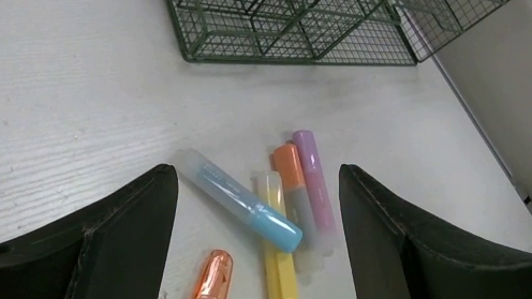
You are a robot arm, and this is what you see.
(1) Toward the translucent blue highlighter pen at (192, 165), does the yellow highlighter pen at (281, 275) need to move up or down in the image? Return JSON.
Solution: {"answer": "up"}
(2) Seen from the wrist camera, is moving the translucent blue highlighter pen at (192, 165) toward the yellow highlighter pen at (281, 275) a move to the right or to the left? Return JSON.
Solution: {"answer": "right"}
(3) Is the width of the translucent blue highlighter pen at (192, 165) shorter than 0.01 m? Return JSON.
Solution: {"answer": false}
